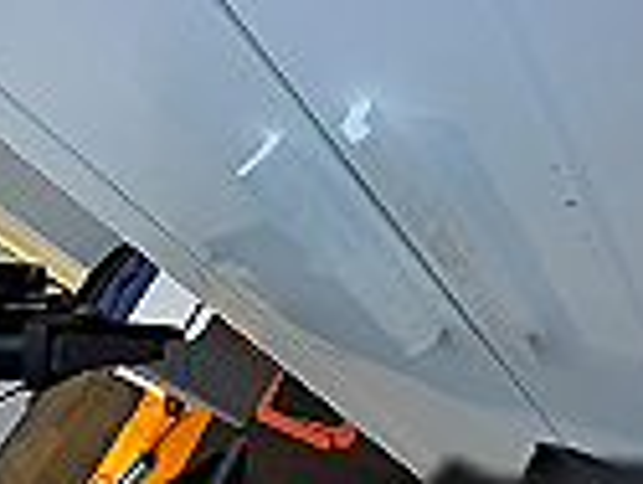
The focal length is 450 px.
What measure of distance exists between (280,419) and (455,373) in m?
1.175

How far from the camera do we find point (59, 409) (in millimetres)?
2361

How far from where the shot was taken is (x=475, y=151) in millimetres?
207

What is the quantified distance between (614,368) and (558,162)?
0.175 metres

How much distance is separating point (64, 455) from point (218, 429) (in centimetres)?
101.4

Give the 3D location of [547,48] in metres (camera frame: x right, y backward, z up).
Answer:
(0.079, -0.159, 0.068)

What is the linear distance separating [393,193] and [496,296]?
0.108 m

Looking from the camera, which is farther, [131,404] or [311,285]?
[131,404]

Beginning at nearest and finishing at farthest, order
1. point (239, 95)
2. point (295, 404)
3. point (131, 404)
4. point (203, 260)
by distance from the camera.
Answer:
1. point (239, 95)
2. point (203, 260)
3. point (295, 404)
4. point (131, 404)

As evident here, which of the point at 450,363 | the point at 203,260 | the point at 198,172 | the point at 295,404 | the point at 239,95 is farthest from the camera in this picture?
the point at 295,404

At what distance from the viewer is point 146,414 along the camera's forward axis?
195.1 cm

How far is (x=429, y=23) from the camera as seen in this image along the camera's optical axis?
6.72 inches

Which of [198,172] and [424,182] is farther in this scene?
[198,172]

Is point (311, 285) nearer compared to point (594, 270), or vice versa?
point (594, 270)

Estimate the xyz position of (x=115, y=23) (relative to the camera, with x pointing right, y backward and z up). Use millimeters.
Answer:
(-117, -252, 124)

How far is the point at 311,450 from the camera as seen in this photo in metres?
1.379

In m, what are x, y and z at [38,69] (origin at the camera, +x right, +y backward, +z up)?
(-0.210, -0.328, 0.128)

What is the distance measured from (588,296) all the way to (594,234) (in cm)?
5.2

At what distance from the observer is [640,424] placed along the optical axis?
0.333m

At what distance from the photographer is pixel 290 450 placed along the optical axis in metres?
1.424

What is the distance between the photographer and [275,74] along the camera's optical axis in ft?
0.749

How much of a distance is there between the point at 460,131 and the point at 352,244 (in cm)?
11.2

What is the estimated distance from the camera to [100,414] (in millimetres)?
2212
